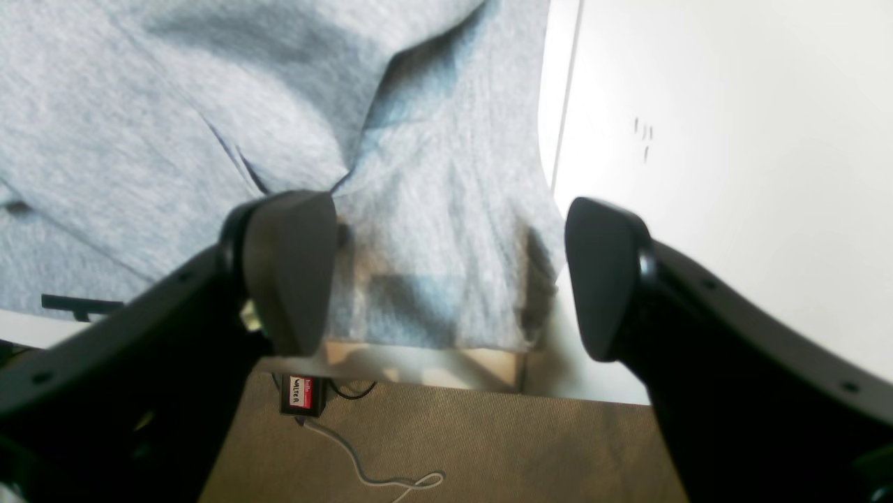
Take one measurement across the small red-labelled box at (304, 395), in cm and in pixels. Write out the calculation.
True size ≈ 10.3 cm
Opposite edges: (280, 394), (324, 397)
Size in pixels = √((324 − 280)² + (397 − 394)²) = 44 px
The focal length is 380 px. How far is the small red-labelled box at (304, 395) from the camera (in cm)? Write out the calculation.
Depth = focal length × true size ÷ size in pixels = 380 × 10.3 ÷ 44 = 89.0 cm
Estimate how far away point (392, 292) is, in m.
0.160
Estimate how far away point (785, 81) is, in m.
0.157
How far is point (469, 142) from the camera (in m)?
0.150
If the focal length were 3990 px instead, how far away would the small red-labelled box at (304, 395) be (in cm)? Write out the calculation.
Depth = focal length × true size ÷ size in pixels = 3990 × 10.3 ÷ 44 = 934.0 cm
